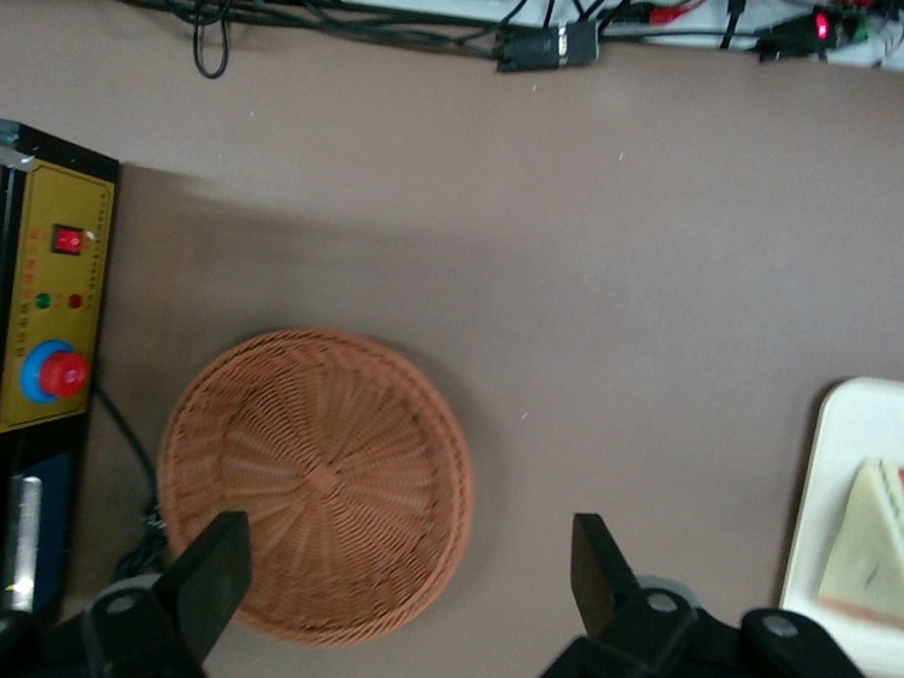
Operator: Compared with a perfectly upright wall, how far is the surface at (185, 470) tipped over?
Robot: 31 deg.
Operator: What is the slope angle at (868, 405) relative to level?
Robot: 2 deg.
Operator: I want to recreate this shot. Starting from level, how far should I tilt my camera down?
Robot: 84 deg.
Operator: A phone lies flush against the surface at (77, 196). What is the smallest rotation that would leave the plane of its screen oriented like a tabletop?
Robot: 87 deg.
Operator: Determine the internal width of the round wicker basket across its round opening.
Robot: 0.272 meters.
